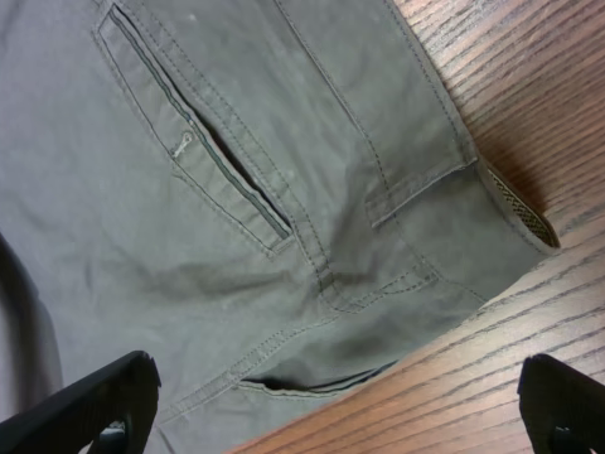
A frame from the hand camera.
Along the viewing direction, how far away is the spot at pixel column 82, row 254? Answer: 10.7 inches
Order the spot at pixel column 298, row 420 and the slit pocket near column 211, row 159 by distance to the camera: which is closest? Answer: the slit pocket near column 211, row 159
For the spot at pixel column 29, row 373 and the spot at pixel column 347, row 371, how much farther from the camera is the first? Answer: 4.4 inches
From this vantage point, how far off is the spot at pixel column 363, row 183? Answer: 7.1 inches
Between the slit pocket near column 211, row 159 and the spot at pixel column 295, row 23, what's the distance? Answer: 3.0 inches
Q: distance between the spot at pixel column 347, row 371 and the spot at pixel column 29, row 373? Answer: 9.9 inches
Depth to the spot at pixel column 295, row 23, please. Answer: 6.8 inches
